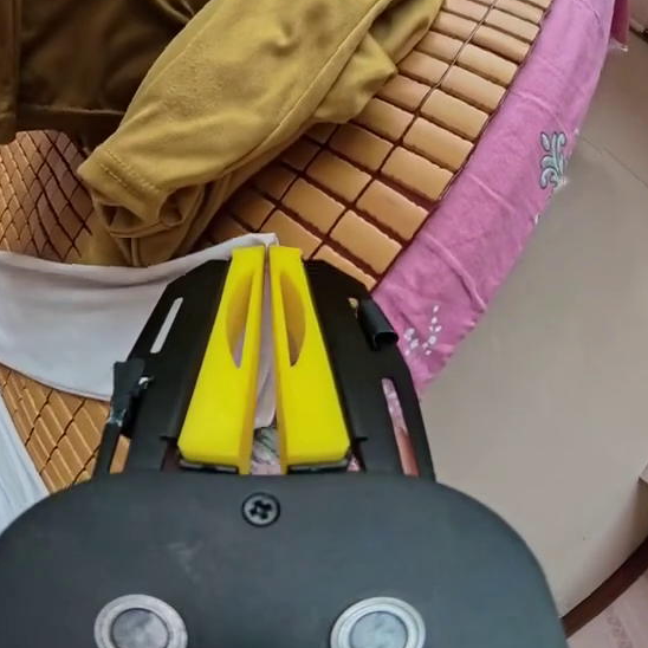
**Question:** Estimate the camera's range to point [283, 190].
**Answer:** Approximately 23.1 cm

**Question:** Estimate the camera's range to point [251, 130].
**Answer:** Approximately 16.6 cm

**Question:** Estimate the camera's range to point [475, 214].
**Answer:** Approximately 20.6 cm

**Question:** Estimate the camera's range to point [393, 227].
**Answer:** Approximately 21.0 cm

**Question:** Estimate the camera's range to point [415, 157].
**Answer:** Approximately 20.3 cm

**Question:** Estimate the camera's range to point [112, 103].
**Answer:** Approximately 18.1 cm

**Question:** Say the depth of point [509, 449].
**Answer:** Approximately 77.2 cm

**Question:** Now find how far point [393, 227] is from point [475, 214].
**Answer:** Approximately 5.9 cm

